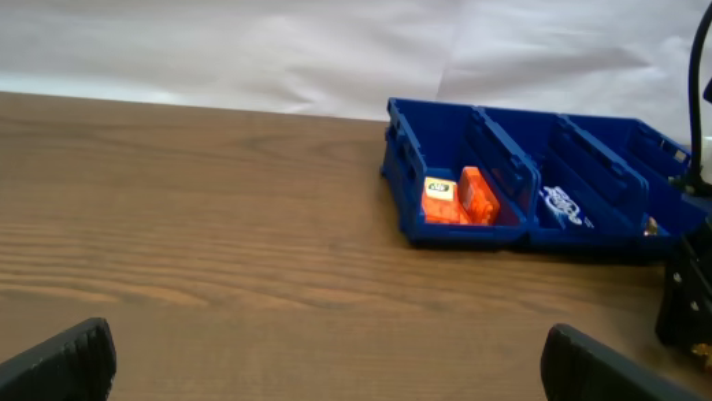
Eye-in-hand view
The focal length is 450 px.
### the orange candies at (459, 199) vs the white backdrop at (234, 34), which is further away
The white backdrop

### Give the depth of the tray at (410, 192) relative to the camera. Answer in cm.
~39.9 centimetres

### Need the closer of the spot at pixel (685, 238) and the spot at pixel (349, 70) to the camera.
The spot at pixel (685, 238)

### Which lies at the greater depth: the spot at pixel (460, 255) or the spot at pixel (54, 360)?
The spot at pixel (460, 255)

### What distance separates the spot at pixel (336, 204) from the camera? Answer in cm.
~43.6 centimetres

### How much farther from the camera is the spot at pixel (438, 305) than the spot at pixel (226, 361)? Answer in cm.
~7.2 centimetres

### Say how far the orange candies at (459, 199) is from the tray at (410, 192). Answer in cm.
~5.8 centimetres

